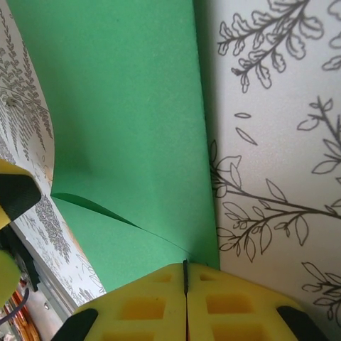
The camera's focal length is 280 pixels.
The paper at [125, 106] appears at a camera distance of 3.3 inches.
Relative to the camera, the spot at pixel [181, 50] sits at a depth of 2.4 inches.
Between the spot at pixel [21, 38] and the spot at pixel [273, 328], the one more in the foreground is the spot at pixel [273, 328].
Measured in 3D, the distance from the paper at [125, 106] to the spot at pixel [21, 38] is 3.3 inches.
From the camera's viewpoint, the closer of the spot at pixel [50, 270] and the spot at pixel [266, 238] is the spot at pixel [266, 238].
